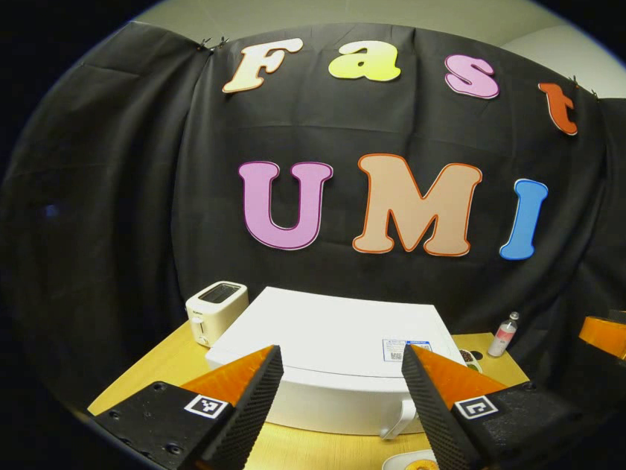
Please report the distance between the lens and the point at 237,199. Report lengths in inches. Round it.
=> The distance between the lens and the point at 237,199 is 29 inches.
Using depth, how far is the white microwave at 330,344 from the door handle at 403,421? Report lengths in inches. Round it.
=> The white microwave at 330,344 and the door handle at 403,421 sit about 7 inches from each other.
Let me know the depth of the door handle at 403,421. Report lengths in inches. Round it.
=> The door handle at 403,421 sits 8 inches from the camera.
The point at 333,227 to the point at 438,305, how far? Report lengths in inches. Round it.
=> The Euclidean distance from the point at 333,227 to the point at 438,305 measures 17 inches.
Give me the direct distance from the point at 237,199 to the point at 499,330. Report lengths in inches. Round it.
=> Taking depth into account, the point at 237,199 and the point at 499,330 are 37 inches apart.
